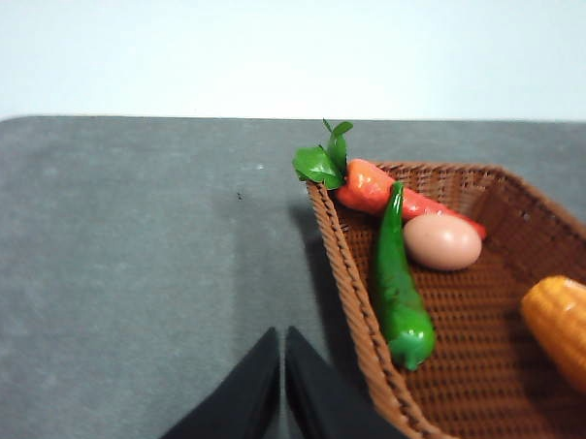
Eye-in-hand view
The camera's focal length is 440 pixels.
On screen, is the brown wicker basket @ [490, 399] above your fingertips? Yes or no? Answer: No.
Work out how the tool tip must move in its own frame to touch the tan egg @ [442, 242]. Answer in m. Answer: Measured from the fingertips in gripper coordinates, the tan egg @ [442, 242] lies 0.120 m to the right, 0.053 m down and 0.206 m forward.
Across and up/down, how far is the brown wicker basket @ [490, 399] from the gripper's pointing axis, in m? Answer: The gripper should go 0.117 m to the right and 0.106 m down.
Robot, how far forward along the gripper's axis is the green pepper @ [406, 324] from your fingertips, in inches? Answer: 4.5 in forward.
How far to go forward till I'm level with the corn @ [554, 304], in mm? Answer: 119 mm forward.
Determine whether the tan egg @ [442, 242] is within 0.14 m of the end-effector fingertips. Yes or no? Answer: No.
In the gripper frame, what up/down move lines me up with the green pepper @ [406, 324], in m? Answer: The TCP, moving up or down in the gripper frame to center on the green pepper @ [406, 324], needs to go 0.066 m down.
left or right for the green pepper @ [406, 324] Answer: Hmm, right.
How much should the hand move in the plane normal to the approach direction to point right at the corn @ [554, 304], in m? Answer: In the gripper frame, pointing the fingers straight at the corn @ [554, 304] calls for a shift of 0.155 m to the right and 0.057 m down.
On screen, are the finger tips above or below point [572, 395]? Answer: In the image, the finger tips are above point [572, 395].
